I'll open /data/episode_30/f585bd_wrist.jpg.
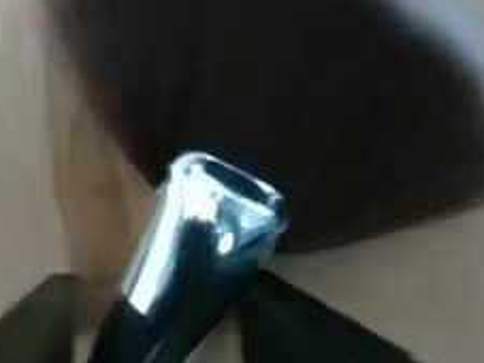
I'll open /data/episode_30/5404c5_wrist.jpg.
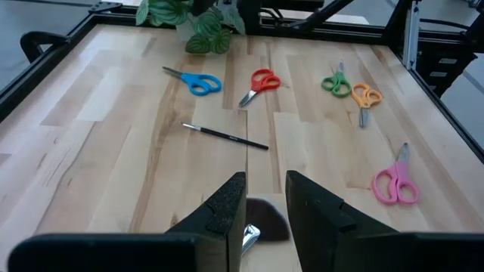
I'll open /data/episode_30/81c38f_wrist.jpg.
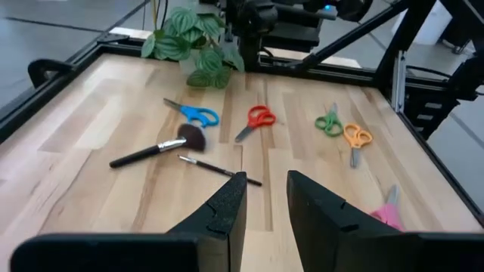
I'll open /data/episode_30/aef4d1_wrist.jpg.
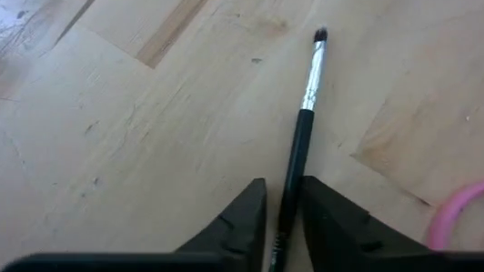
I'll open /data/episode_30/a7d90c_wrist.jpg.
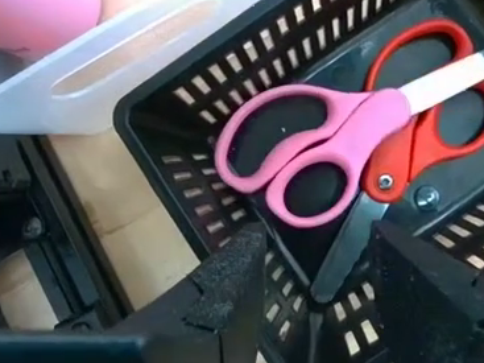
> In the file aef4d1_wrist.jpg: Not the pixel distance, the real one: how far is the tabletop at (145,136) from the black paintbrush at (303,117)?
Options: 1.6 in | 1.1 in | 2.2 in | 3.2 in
2.2 in
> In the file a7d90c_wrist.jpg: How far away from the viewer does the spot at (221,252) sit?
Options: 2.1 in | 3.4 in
3.4 in
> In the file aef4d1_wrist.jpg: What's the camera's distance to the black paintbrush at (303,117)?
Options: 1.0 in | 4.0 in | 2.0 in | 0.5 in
4.0 in
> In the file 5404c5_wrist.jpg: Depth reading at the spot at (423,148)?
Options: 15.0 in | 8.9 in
15.0 in
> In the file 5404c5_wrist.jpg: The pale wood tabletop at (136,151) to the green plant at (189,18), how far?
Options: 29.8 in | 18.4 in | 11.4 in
11.4 in
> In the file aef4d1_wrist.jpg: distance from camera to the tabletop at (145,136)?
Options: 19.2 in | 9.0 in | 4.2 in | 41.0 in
4.2 in
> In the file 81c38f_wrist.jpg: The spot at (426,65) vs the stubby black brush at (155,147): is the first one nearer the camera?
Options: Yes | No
No
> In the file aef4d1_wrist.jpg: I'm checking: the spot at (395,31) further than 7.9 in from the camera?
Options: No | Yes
No
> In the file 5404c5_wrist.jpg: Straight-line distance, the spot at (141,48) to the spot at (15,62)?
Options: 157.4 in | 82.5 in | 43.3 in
82.5 in
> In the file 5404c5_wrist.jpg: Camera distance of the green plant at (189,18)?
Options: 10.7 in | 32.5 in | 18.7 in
18.7 in
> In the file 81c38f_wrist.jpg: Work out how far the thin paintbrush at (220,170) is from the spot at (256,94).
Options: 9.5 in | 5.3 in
9.5 in
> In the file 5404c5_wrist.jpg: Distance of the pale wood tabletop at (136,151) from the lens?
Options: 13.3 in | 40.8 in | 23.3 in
13.3 in
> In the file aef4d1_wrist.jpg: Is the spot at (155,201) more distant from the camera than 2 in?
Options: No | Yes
Yes
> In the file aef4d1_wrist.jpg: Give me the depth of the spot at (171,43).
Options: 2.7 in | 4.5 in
4.5 in
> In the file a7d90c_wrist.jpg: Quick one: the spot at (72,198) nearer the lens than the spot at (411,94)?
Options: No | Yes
No
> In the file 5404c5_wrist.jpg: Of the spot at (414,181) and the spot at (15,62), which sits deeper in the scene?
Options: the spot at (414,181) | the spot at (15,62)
the spot at (15,62)
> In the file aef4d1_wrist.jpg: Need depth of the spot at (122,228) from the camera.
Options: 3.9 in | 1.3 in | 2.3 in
3.9 in
